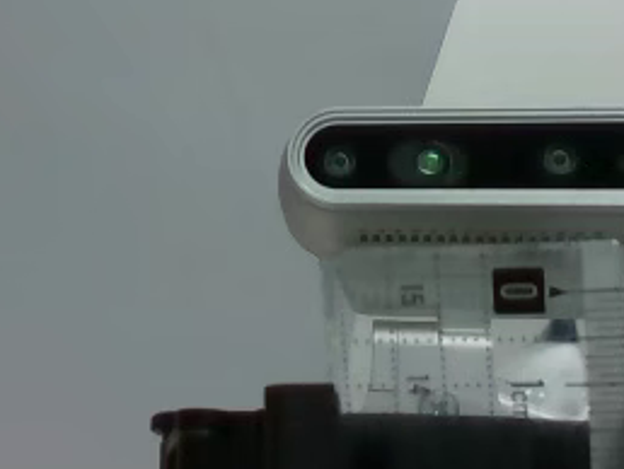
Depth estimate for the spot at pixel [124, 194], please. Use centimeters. 76 centimeters
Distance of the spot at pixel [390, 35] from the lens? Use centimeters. 77 centimeters
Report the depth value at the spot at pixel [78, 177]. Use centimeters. 75 centimeters
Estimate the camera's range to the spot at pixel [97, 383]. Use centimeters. 75 centimeters
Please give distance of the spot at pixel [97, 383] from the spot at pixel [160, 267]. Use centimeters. 7 centimeters
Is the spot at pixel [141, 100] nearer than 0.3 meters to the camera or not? no
